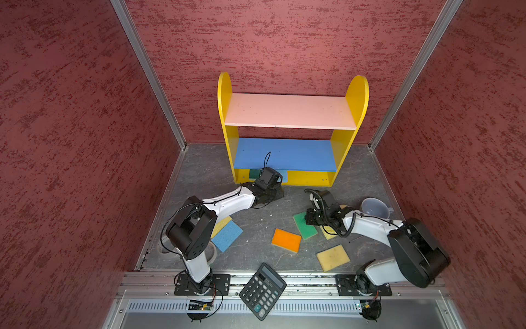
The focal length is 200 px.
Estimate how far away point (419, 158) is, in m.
0.897
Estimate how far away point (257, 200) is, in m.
0.659
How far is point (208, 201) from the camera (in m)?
0.523
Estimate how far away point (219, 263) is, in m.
0.805
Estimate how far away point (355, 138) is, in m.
0.774
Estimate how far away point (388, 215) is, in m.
0.866
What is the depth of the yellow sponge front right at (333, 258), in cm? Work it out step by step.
Endpoints: (320, 263), (346, 252)
Physical span ≈ 11.7 cm
Span in pixels = √((346 - 320)² + (263 - 252)²) = 28 px
Depth = focal length · physical span / span in pixels = 200 · 11.7 / 28 = 83.6 cm
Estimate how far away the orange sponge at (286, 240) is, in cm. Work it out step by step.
Endpoints: (272, 235), (299, 244)
Physical span ≈ 12.2 cm
Span in pixels = √((299 - 272)² + (244 - 235)²) = 28 px
Depth = focal length · physical span / span in pixels = 200 · 12.2 / 28 = 87.1 cm
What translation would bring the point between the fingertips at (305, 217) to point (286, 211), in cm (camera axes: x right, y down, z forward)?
-8.3, -1.9, 3.4
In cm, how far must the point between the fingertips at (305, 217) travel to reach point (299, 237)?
10.1
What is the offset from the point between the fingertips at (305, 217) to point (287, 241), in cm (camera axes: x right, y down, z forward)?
-8.9, 8.8, -6.6
